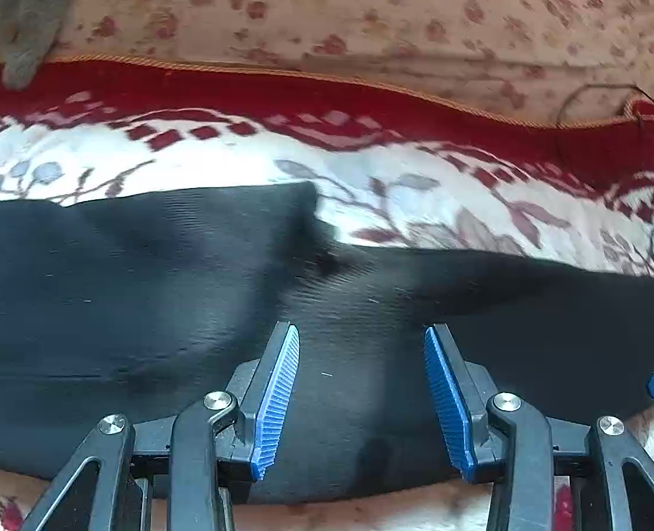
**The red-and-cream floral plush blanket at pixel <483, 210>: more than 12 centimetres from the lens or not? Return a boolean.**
True

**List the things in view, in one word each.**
Gripper, material, blanket, wire

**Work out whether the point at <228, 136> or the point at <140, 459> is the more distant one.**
The point at <228, 136> is the farther one.

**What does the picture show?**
A two-fingered gripper with blue ridged pads is open over a dark, smooth material lying on red and cream floral fabric.

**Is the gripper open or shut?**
Open

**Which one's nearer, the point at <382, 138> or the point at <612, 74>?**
That would be the point at <382, 138>.

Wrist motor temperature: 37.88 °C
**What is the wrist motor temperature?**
37.88 °C

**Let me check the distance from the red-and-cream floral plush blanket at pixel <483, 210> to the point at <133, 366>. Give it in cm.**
About 25.8 centimetres apart.

